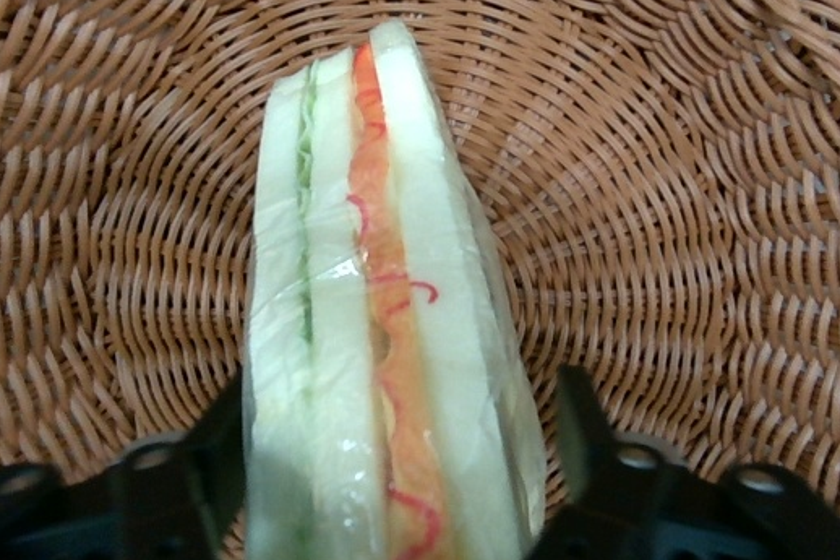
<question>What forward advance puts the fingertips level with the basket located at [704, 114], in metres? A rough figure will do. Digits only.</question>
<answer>0.05</answer>
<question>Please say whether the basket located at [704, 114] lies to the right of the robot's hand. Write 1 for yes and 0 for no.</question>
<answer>1</answer>
